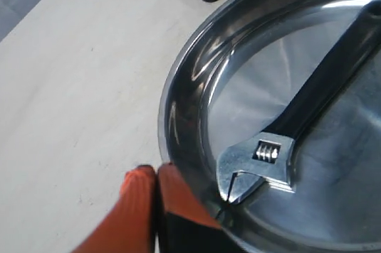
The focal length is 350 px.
how far forward along the gripper's axis is the adjustable wrench at (295,135) relative to the finger tips
(Unit: millimeters) Reply in plain English. Looks like 120 millimeters.
how far forward along the gripper's axis is the steel bowl at (175,100) relative to the finger tips
(Unit: millimeters) Reply in plain English. Looks like 162 millimeters.
pointing line of jaws within 50 millimeters of the adjustable wrench at (295,135) no
What lateral correction lines the TCP up with the steel bowl at (175,100) (millimeters)? Reply in plain English. Close to 17 millimeters to the right.
